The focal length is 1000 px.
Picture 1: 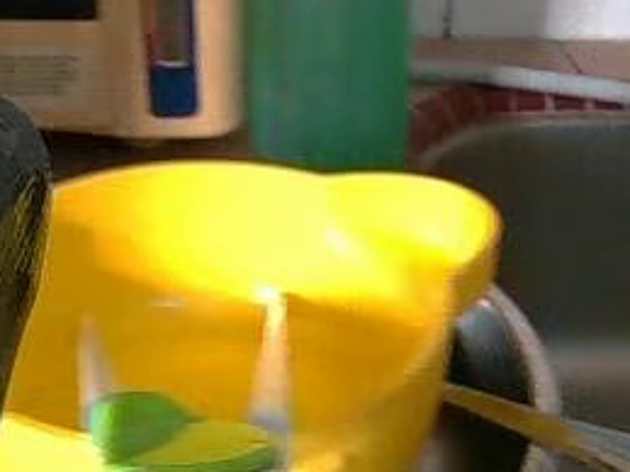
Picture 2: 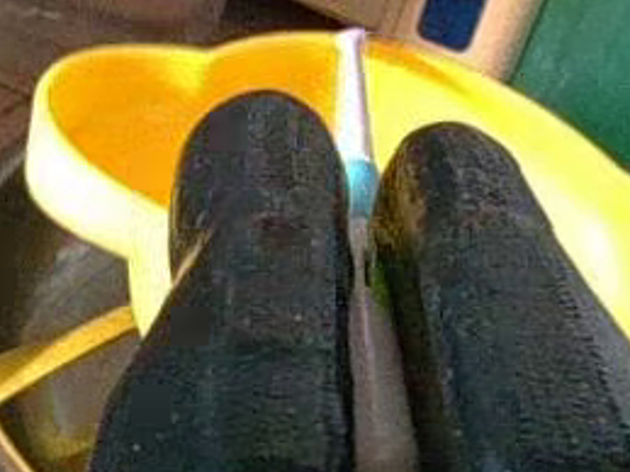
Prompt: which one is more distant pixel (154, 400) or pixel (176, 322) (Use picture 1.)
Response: That's pixel (176, 322).

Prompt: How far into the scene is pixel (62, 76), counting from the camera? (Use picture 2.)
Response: It's about 0.192 m away.

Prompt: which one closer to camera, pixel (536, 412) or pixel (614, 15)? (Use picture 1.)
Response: It's pixel (536, 412).

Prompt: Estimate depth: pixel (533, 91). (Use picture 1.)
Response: Estimated at 0.464 m.

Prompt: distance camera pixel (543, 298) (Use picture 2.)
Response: Pixel (543, 298) sits about 0.069 m away.

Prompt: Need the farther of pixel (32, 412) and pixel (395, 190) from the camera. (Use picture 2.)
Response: Looks like pixel (32, 412).

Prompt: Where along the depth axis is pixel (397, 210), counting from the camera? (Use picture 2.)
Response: Approximately 0.093 m.

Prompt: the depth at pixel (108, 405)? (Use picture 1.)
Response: Pixel (108, 405) sits about 0.146 m away.

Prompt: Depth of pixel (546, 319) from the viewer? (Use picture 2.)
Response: Close to 0.067 m.

